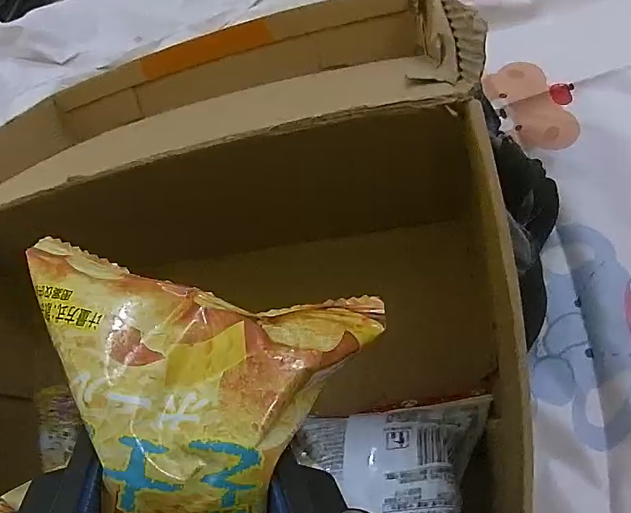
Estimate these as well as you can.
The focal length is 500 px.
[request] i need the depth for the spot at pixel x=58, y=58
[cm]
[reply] 52.0 cm
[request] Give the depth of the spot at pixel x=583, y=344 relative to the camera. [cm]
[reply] 22.8 cm
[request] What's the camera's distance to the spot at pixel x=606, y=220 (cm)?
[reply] 25.2 cm
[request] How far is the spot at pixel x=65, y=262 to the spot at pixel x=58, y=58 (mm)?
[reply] 540 mm
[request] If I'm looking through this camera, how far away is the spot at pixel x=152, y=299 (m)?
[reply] 0.103 m
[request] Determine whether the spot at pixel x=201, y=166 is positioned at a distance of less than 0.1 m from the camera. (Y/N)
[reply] N
